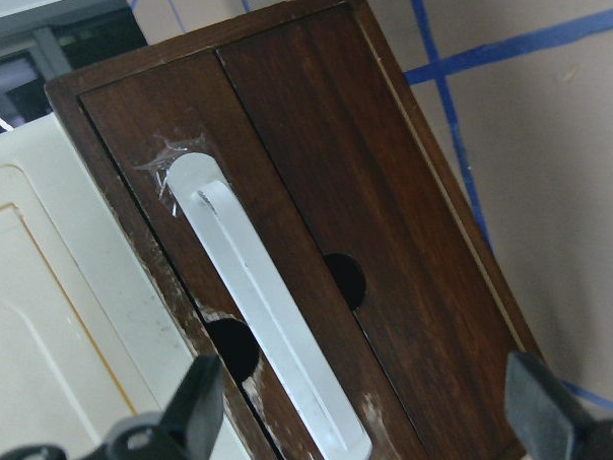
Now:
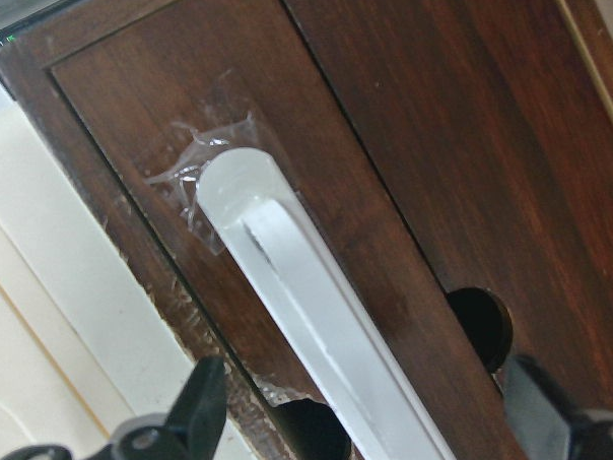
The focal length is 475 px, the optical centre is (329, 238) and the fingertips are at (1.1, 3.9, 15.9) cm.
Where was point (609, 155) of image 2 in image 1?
[423, 179]
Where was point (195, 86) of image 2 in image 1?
[169, 115]
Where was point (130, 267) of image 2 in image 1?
[119, 221]
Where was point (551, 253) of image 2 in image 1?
[389, 235]
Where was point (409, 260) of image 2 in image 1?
[299, 232]
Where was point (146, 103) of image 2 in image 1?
[138, 121]
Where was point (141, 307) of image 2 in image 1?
[123, 250]
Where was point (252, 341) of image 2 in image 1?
[195, 276]
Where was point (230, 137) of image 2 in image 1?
[189, 146]
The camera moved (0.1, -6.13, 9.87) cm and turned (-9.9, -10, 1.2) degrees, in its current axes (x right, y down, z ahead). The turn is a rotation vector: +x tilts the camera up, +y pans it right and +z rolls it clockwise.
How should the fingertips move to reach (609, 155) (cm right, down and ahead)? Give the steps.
Same point in image 1: (423, 179)
Lens distortion: small
Without the rotation = (423, 179) rotated by (9.9, 10, -1.2) degrees = (517, 84)
Shift in x = 517 − 609 = -92 px
Pixels from centre = 517 − 329 = 188 px
Depth = (focal length × move right − pixels from centre × move ahead) / shift = (475 × 0.1 − 188 × 9.87) / (-92) = (47.5 − 1855.56) / (-92) = -1808.06 / (-92) = 19.7 cm
Right of the camera = (x − centre x) × depth / focal length = (609 − 329) × 19.7 / 475 = 11.6 cm
Down from the camera = (y − centre y) × depth / focal length = (155 − 238) × 19.7 / 475 = -3.4 cm
From the fingertips = (right, down, depth) − fingertips = (11.6, -3.4, 19.7) − (1.1, 3.9, 15.9) = (10.5, -7.3, 3.8) cm
Would the fingertips close on that exact spot? no
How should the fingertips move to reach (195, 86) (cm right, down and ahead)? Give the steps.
Same point in image 1: (169, 115)
Lens distortion: small
Without the rotation = (169, 115) rotated by (9.9, 10, -1.2) degrees = (247, 33)
Shift in y = 33 − 86 = -53 px
Pixels from centre = 33 − 238 = -205 px
Depth = (focal length × move down − pixels from centre × move ahead) / shift = (475 × (-6.13) − (-205) × 9.87) / (-53) = (-2911.75 − (-2023.35)) / (-53) = -888.4 / (-53) = 16.8 cm
Right of the camera = (x − centre x) × depth / focal length = (195 − 329) × 16.8 / 475 = -4.7 cm
Down from the camera = (y − centre y) × depth / focal length = (86 − 238) × 16.8 / 475 = -5.4 cm
From the fingertips = (right, down, depth) − fingertips = (-4.7, -5.4, 16.8) − (1.1, 3.9, 15.9) = (-5.8, -9.3, 0.9) cm
Would the fingertips close on that exact spot? no
